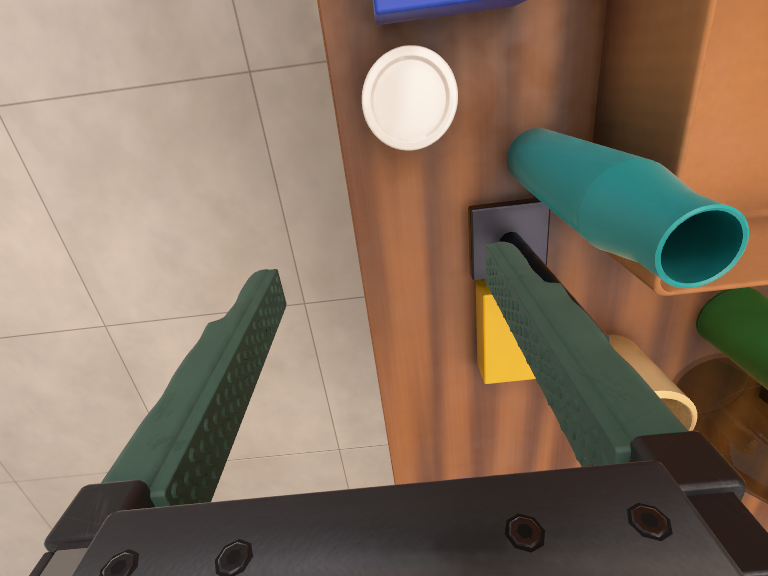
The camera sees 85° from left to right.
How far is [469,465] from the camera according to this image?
1.507ft

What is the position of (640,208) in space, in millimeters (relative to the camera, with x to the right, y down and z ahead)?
(99, -31, 163)

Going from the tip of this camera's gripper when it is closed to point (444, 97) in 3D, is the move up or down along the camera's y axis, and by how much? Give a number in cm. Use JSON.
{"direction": "up", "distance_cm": 10.6}

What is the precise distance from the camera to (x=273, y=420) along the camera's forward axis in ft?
4.68

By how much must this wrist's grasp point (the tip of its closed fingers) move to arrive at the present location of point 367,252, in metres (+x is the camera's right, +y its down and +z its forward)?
(-0.013, -0.024, 0.175)

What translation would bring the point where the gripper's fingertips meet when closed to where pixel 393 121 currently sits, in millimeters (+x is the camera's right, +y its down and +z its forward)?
(6, -95, 84)

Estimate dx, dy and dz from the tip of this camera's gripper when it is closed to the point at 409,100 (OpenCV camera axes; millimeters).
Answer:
(15, -105, 79)

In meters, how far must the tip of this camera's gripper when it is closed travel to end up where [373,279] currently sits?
0.19

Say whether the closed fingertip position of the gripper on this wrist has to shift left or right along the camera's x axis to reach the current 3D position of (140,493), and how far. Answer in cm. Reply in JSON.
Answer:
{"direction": "left", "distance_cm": 4.3}

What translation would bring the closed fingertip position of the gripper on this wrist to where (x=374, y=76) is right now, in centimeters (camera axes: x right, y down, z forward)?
(-0.5, -11.5, 7.1)

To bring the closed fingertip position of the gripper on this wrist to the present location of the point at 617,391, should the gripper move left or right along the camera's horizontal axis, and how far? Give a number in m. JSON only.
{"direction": "right", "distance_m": 0.047}

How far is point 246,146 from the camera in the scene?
1.02 metres

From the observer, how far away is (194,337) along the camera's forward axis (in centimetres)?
126.9

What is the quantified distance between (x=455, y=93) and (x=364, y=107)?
0.175ft

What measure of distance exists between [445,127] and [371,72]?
2.08 inches

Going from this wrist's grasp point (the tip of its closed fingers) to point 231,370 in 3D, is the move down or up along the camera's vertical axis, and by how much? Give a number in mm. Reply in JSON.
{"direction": "down", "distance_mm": 27}

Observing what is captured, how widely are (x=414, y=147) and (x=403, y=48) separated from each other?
53 millimetres

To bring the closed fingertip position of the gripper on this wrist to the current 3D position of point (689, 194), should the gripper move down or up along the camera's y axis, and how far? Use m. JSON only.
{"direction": "up", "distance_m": 0.029}

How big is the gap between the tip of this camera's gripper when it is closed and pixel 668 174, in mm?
124

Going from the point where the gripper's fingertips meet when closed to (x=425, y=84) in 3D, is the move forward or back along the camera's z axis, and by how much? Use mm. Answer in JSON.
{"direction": "forward", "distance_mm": 75}
